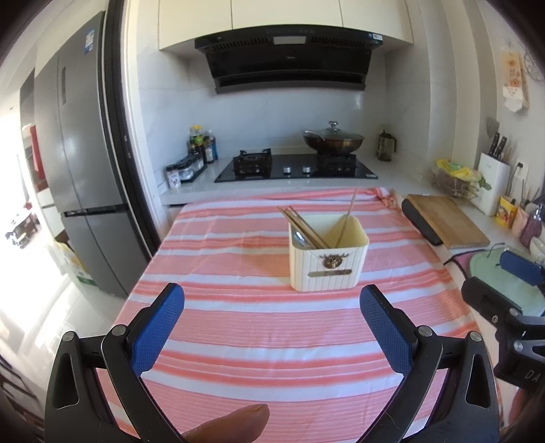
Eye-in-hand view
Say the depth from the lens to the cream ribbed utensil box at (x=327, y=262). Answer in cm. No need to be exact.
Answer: Maybe 40 cm.
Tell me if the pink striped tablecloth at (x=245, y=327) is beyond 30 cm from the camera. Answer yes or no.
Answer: yes
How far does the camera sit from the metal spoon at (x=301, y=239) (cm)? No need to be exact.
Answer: Somewhere near 47 cm.
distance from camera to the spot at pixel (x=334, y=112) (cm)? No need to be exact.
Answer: The spot at pixel (x=334, y=112) sits about 114 cm away.
